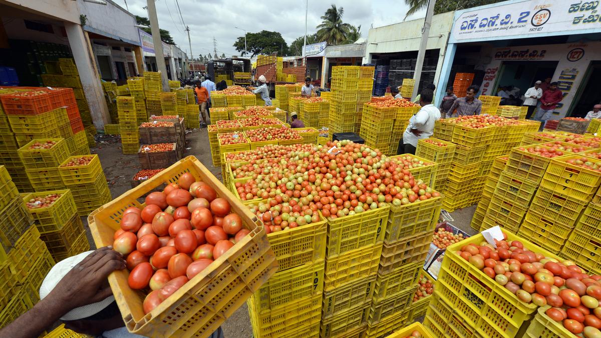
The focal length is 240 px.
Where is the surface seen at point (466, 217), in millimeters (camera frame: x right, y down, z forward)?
(4472, 1295, 6332)

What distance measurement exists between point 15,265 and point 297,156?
374 cm

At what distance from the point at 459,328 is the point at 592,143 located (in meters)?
6.17

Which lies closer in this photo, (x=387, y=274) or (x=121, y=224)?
(x=121, y=224)

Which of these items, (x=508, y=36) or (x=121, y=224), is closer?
(x=121, y=224)

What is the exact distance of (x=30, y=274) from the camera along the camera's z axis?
3010 mm

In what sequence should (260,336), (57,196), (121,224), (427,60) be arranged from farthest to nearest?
(427,60), (57,196), (260,336), (121,224)

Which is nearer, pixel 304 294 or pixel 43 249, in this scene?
pixel 304 294

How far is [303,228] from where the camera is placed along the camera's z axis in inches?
98.4

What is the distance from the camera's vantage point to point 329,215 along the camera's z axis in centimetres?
277

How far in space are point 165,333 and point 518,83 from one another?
2196cm

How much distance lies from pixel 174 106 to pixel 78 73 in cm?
437

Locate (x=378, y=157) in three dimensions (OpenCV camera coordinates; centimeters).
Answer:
(124, -18, 371)

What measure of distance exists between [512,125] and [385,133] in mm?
3376

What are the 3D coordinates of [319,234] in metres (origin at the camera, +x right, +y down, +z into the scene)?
(0.22, 0.73, 2.63)

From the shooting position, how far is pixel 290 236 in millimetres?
2445

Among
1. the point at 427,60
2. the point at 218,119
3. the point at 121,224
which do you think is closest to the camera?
the point at 121,224

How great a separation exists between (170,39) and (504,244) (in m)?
78.1

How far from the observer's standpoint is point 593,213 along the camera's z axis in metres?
3.88

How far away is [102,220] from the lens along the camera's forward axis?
2.07 meters

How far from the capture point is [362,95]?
9.74m

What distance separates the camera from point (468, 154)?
5844 mm

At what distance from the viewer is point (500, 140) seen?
20.5 ft
